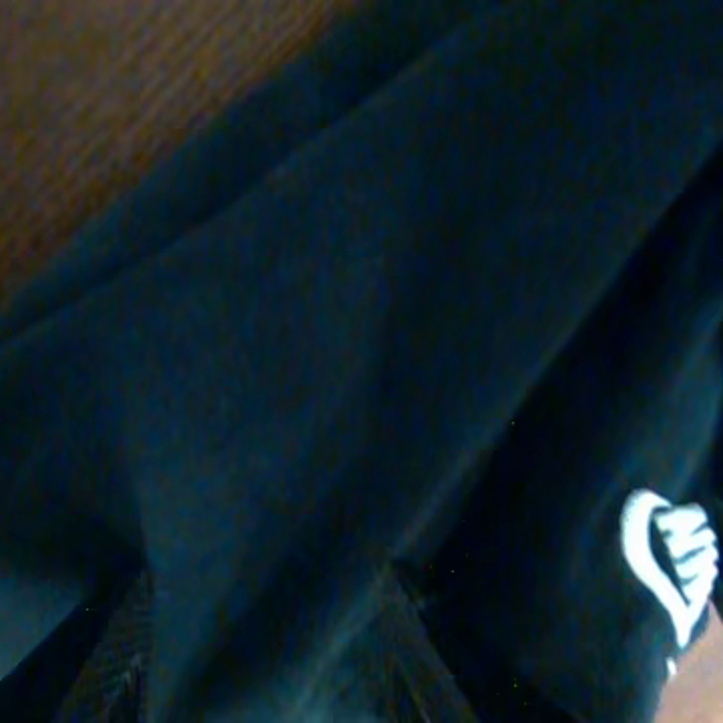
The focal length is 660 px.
(1) how far sideways is the garment at (472, 332) from the tool tip
Solution: 36 millimeters right.
(2) In the end effector frame, what up/down move lines me up with the garment at (472, 332)?
Solution: 27 millimeters up.
